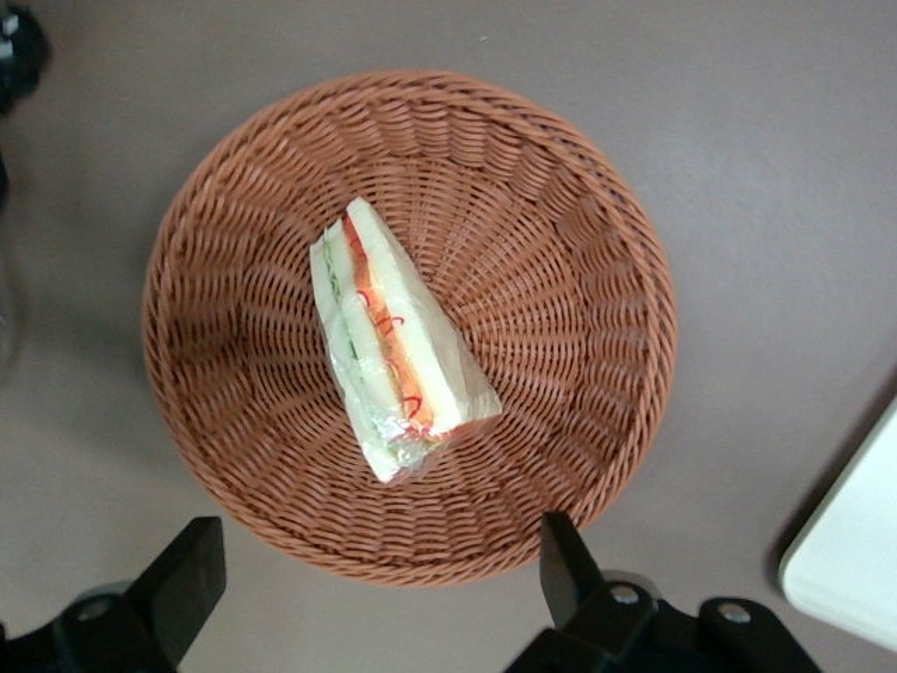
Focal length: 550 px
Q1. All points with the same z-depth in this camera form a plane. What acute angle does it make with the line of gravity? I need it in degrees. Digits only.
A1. 76

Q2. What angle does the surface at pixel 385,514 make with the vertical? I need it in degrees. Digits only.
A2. 33

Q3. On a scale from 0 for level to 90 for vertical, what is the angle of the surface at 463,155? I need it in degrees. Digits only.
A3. 60

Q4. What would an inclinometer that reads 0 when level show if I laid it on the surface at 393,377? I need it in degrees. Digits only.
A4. 43

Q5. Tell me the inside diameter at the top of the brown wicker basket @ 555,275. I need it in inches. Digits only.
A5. 10.7

